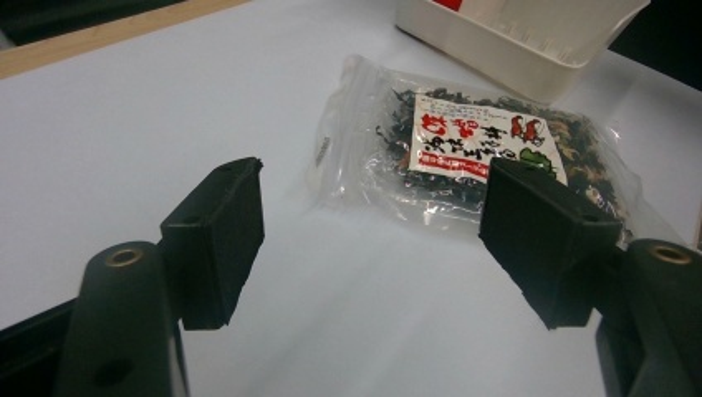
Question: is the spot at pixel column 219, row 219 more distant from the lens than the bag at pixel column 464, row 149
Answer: no

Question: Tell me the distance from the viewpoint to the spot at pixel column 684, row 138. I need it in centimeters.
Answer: 38.6 centimeters

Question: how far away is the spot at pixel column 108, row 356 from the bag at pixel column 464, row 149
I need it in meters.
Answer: 0.272 meters

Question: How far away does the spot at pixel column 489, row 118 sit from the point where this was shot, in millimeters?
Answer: 316 millimeters

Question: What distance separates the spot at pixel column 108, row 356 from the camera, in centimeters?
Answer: 5.0 centimeters

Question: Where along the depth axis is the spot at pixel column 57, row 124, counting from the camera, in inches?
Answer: 10.6 inches

